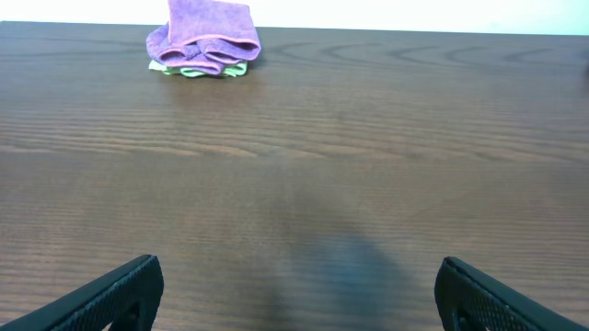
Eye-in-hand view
The side of the gripper that the cloth at (207, 39) is on is the left.
The axial distance from the jaws to the cloth at (207, 39) is thirty-six centimetres.
